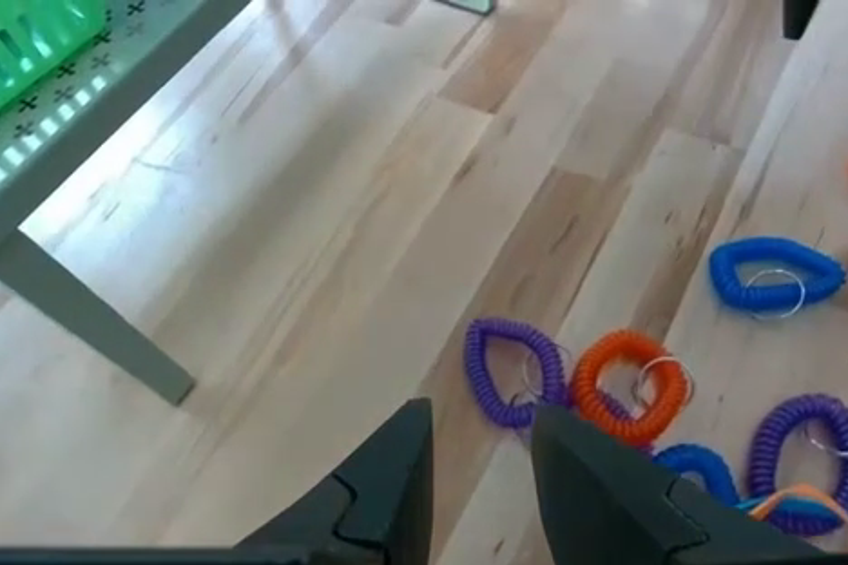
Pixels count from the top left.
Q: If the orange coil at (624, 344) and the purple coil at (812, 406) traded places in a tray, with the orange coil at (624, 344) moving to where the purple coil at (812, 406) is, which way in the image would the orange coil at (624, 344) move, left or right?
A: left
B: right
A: B
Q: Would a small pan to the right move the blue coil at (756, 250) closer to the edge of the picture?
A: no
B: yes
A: A
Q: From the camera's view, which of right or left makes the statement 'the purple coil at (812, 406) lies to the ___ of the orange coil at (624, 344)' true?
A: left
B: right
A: B
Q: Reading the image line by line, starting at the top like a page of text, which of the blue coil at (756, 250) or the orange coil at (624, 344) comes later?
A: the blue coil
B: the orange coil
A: B
